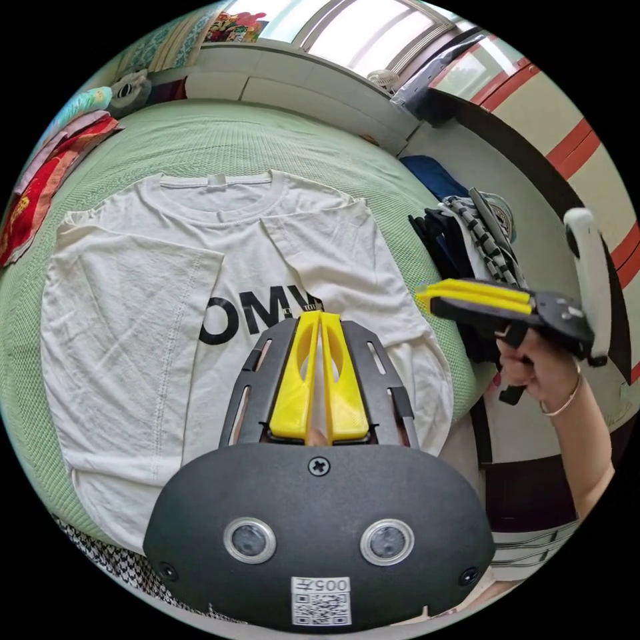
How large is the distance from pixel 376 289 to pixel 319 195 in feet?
0.694

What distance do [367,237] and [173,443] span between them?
0.401 m

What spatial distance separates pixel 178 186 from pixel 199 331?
0.771 feet

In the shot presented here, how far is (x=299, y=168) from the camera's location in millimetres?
331

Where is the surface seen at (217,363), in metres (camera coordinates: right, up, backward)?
(-0.096, -0.034, -0.154)

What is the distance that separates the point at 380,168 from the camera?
0.656m

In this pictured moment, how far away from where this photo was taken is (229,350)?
0.162m

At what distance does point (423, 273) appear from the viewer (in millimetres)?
368

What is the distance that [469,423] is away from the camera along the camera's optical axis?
107.6cm

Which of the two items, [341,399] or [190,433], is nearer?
[341,399]

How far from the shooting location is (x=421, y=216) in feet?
1.719

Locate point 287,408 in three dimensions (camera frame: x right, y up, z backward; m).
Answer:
(-0.014, -0.033, -0.070)

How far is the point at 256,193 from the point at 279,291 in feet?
0.587

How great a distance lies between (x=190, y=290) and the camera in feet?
0.511

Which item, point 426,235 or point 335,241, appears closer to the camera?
point 335,241

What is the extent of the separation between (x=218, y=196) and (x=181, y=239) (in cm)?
9.8

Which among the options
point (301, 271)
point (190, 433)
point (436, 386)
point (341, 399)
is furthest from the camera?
point (436, 386)

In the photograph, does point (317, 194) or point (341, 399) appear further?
point (317, 194)

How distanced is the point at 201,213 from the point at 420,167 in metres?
1.667

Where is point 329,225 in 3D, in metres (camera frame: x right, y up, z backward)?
(0.012, 0.166, -0.286)

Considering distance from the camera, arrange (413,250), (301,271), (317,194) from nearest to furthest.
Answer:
1. (301,271)
2. (317,194)
3. (413,250)

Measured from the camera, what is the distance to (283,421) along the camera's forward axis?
0.065 meters

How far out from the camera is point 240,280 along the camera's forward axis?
18.7cm
